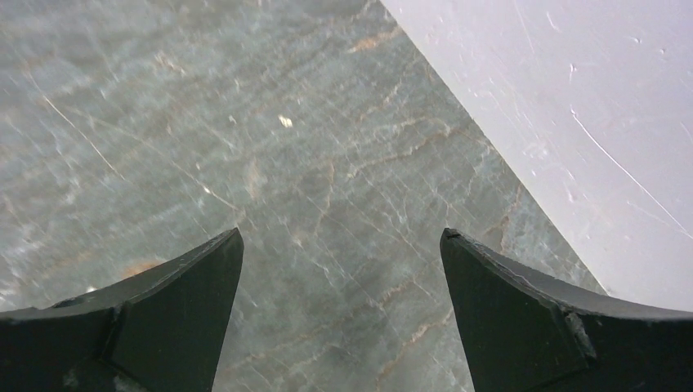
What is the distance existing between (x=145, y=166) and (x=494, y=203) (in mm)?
228

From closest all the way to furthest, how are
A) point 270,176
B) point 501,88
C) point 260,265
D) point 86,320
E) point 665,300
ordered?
point 86,320, point 260,265, point 270,176, point 665,300, point 501,88

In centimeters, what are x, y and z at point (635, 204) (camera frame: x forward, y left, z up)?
(24.4, -20.3, -0.5)

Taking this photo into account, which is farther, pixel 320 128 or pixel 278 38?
pixel 278 38

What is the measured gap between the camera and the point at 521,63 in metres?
0.278

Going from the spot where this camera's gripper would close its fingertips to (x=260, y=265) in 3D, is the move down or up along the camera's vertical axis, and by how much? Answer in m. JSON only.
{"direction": "down", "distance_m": 0.020}

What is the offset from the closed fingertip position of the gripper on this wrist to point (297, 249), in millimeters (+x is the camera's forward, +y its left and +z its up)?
(49, 25, -13)

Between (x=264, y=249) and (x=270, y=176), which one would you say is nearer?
(x=264, y=249)

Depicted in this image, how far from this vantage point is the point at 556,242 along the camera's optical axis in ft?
0.833

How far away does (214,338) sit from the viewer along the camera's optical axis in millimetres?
119

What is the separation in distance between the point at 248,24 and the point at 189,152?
0.123 metres

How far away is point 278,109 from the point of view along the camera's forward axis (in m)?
0.239

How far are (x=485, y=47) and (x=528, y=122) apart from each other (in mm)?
74

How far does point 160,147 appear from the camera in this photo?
20.4 centimetres

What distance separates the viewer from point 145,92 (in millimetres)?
218

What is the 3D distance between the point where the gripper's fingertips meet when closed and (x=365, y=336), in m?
0.070

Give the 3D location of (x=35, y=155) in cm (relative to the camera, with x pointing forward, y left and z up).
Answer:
(18.3, 16.2, 2.2)

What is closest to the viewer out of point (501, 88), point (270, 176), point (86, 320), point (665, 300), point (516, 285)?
point (86, 320)

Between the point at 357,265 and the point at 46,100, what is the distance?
0.200 m

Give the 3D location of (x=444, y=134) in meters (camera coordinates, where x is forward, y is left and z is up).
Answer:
(0.272, -0.077, 0.049)

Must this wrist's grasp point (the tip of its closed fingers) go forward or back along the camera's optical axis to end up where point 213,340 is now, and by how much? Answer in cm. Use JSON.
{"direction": "back", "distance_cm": 3.2}

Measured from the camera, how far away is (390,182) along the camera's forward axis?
237 mm

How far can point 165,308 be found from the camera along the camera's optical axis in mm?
87

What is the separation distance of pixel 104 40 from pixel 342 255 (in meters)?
0.207

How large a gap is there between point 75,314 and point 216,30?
0.804 ft

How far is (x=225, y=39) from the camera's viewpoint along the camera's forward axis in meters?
0.255

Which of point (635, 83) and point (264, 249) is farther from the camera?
point (635, 83)
